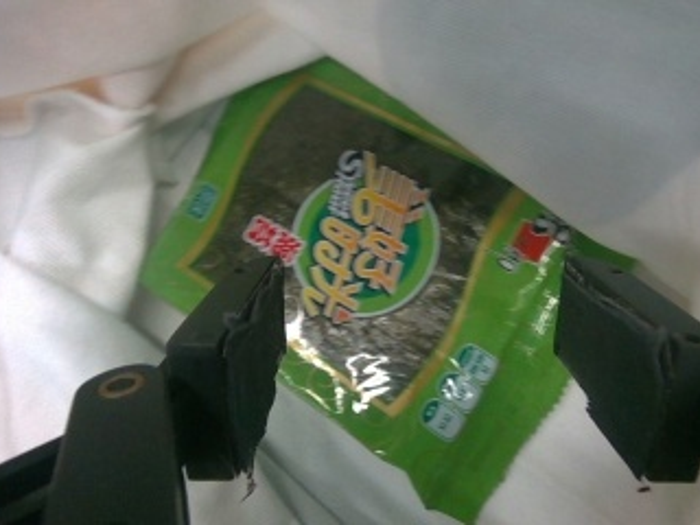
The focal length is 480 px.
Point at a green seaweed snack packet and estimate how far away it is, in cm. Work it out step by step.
Position in the image: (418, 248)
Edges: (206, 160), (555, 402)
Size in the image = sqrt((555 - 206)**2 + (402 - 160)**2) = 425 px
Actual size ~ 14.5 cm
Depth = focal length * actual size / size in the image = 480 * 14.5 / 425 = 16.4 cm
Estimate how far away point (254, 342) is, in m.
0.08
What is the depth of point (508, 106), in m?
0.13
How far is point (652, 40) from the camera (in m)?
0.10
